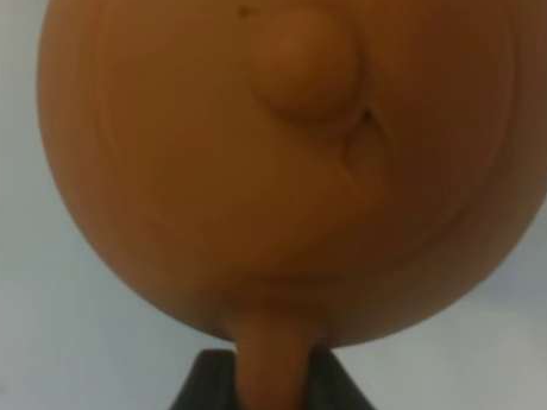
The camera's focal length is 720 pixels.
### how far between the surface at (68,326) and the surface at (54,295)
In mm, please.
13 mm

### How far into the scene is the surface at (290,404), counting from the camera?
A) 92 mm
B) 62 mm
A

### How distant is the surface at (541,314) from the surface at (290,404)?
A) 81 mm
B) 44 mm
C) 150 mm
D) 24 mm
C

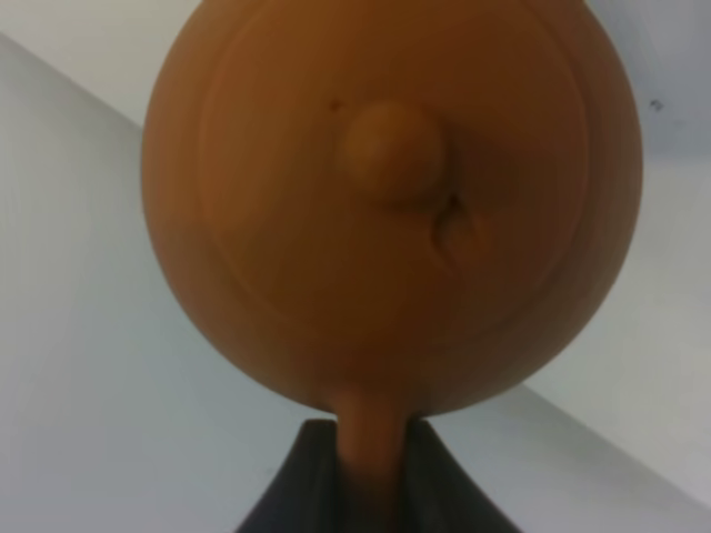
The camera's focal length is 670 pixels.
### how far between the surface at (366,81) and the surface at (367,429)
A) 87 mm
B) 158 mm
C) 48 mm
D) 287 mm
C

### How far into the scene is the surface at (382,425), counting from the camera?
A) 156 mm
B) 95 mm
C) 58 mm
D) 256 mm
B

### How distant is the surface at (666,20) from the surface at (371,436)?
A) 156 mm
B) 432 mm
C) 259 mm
A

